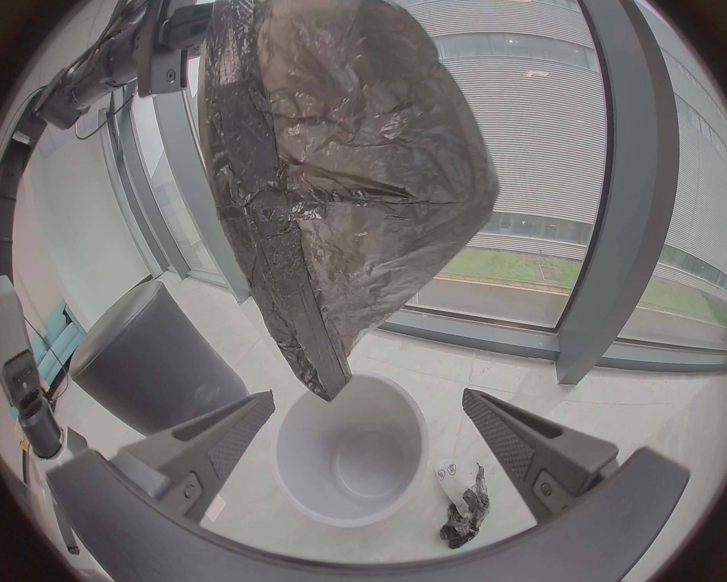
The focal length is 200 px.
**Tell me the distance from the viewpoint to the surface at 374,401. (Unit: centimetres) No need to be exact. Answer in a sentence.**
The range from the camera to the surface at 374,401 is 35 cm.

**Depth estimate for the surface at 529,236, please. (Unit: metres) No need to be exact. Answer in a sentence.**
In this image, the depth of the surface at 529,236 is roughly 0.39 m.

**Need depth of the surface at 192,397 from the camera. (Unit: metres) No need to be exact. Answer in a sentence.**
The surface at 192,397 sits 0.33 m from the camera.

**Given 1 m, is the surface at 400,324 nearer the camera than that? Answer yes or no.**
Yes.

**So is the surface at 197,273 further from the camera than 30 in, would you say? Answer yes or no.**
Yes.

